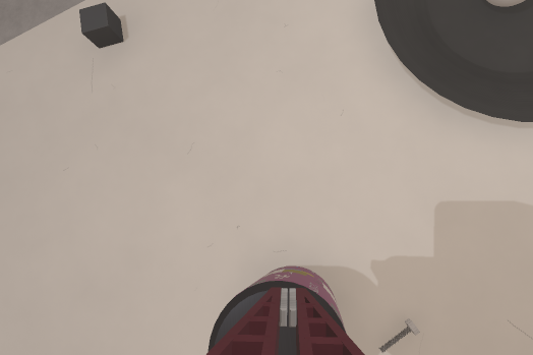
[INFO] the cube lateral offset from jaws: left 7.2in
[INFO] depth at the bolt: 9.9in
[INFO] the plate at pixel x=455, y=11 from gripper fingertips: 12.4in
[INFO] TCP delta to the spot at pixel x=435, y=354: right 4.5in, down 4.2in and forward 5.2in
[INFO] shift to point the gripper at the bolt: right 3.4in and down 3.5in
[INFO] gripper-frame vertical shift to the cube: up 6.8in
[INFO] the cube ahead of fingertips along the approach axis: 8.0in
